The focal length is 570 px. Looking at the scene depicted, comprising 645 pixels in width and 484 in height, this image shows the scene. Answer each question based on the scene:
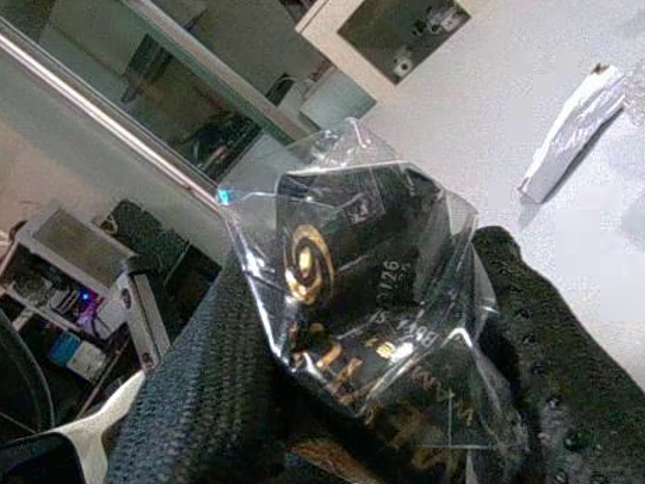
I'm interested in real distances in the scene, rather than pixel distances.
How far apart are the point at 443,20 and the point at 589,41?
74.5 cm

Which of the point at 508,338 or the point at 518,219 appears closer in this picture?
the point at 508,338

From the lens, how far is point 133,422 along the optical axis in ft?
0.201

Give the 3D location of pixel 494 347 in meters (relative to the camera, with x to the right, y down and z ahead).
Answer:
(0.021, 0.013, 0.070)

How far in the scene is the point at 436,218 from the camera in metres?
0.074

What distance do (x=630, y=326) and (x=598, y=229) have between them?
7.3cm

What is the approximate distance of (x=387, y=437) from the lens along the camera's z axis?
0.203ft

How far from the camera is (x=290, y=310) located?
0.065m

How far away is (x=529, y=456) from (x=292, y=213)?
0.125ft

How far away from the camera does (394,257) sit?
0.070m

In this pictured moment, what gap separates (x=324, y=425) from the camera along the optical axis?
0.212ft

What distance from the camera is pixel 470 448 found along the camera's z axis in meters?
0.063

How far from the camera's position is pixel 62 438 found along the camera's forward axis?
154 millimetres

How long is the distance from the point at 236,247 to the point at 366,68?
1.210m

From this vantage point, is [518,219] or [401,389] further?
[518,219]

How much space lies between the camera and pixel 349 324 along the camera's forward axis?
67 millimetres

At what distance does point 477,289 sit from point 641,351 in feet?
0.649

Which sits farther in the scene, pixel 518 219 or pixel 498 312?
pixel 518 219

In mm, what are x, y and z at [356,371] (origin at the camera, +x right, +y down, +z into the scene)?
(4, 14, 63)

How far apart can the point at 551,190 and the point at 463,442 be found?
0.329 m

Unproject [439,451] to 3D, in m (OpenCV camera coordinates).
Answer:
(0.013, 0.022, 0.063)
